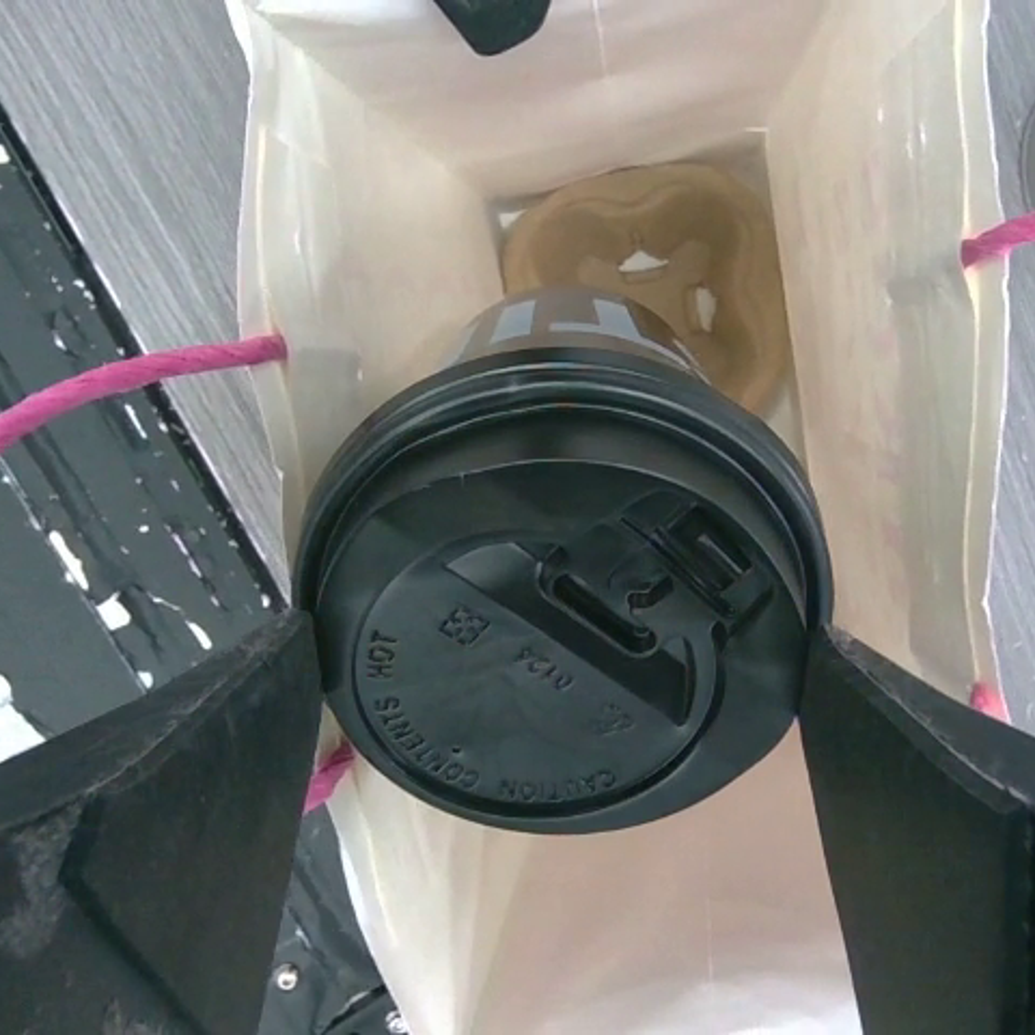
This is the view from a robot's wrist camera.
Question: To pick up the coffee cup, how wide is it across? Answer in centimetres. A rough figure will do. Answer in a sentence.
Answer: Edge to edge, the coffee cup spans 8 cm.

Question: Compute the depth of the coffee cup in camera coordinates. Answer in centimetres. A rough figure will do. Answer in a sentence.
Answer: The depth at the coffee cup is 13 cm.

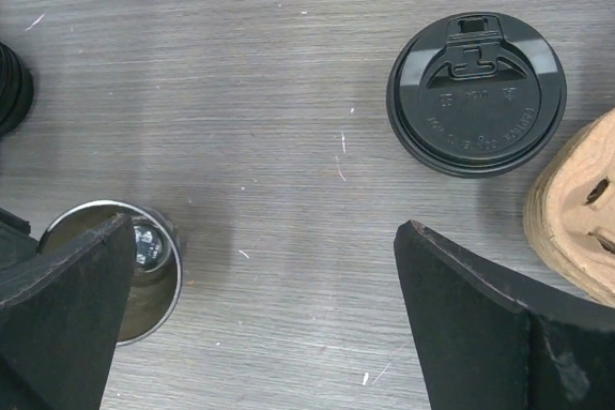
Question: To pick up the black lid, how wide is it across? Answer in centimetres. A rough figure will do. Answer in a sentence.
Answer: Edge to edge, the black lid spans 9 cm.

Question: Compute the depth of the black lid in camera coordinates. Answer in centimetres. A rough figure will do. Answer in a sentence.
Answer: The depth at the black lid is 24 cm.

